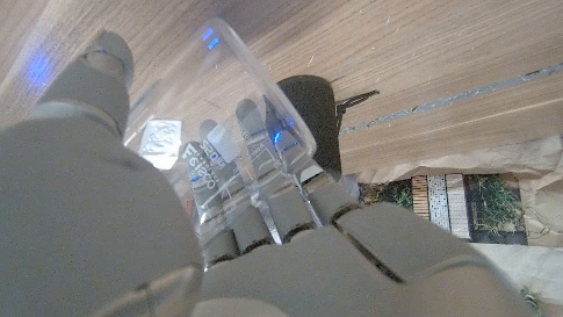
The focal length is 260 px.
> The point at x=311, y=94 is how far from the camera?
The point at x=311, y=94 is at a depth of 0.280 meters.
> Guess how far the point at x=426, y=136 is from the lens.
The point at x=426, y=136 sits 0.474 meters from the camera.
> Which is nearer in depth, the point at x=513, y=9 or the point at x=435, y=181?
For the point at x=513, y=9 versus the point at x=435, y=181, closer to the camera is the point at x=513, y=9.
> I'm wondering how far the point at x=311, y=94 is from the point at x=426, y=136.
The estimated distance from the point at x=311, y=94 to the point at x=426, y=136 is 0.290 meters.
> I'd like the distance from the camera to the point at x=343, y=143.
The image puts the point at x=343, y=143 at a depth of 0.476 meters.
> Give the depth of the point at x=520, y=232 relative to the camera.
The range from the camera to the point at x=520, y=232 is 0.496 meters.
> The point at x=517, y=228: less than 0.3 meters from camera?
no
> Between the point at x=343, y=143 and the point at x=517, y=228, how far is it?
Taking depth into account, the point at x=517, y=228 and the point at x=343, y=143 are 0.338 meters apart.
